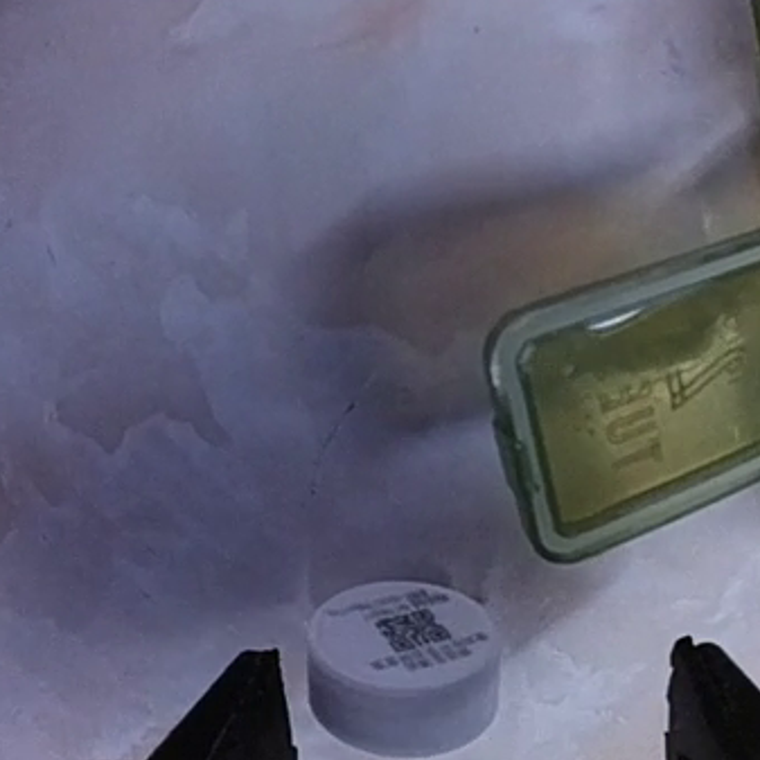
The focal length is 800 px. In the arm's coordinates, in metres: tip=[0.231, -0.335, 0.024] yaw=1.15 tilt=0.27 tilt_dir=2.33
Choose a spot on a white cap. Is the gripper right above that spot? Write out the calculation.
White cap: at (404, 673)
Where the gripper would land: (479, 686)
Error right in the image ≈ -0.010 m
Error up in the image ≈ 0.007 m
Image right, in the arm's axes = (cos(yaw), sin(yaw)) = (cos(1.15), sin(1.15)) = (0.408, 0.913)
Image up, in the arm's axes = (-sin(yaw), cos(yaw)) = (-0.913, 0.408)
Move = error right × image right + error up × image up = -0.010 × (0.408, 0.913) + 0.007 × (-0.913, 0.408) = (-0.010, -0.006) m
Target = tip + move = (0.231, -0.335) + (-0.010, -0.006) = (0.221, -0.341) m
Length of the move = √((-0.010)² + (-0.006)²) = 0.012 m
Lined up (within 0.02 m)? 0.012 < 0.02, so yes
